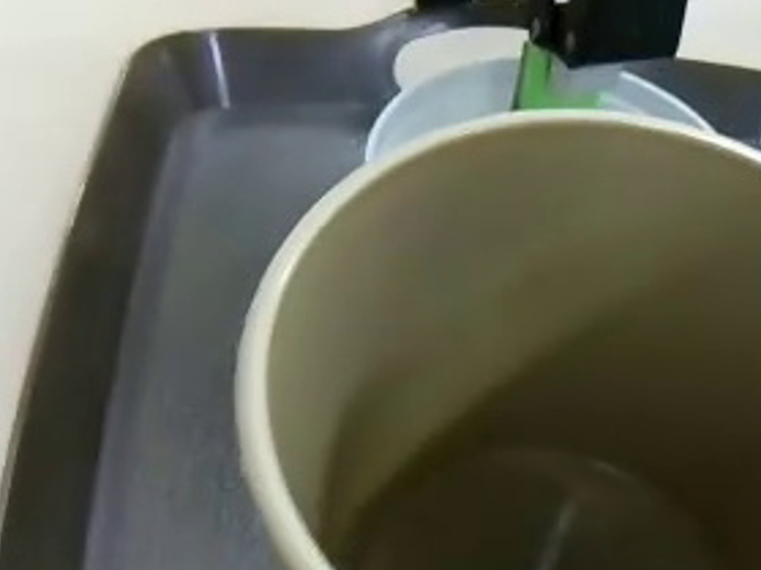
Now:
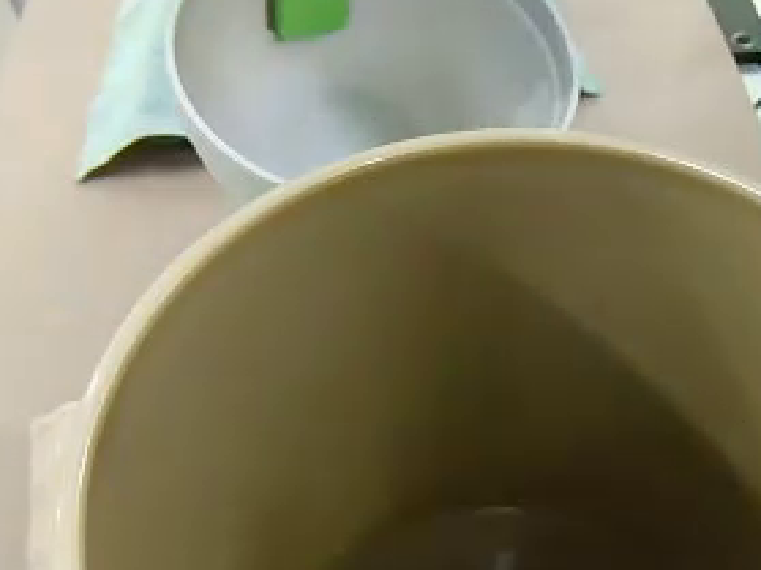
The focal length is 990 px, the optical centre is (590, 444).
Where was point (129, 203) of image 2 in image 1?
out of view
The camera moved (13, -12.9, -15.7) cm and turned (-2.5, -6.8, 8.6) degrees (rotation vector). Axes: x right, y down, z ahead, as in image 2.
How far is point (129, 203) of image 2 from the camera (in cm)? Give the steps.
Same point in image 1: out of view, so can't triangulate
Estimated depth ~ 61.6 cm
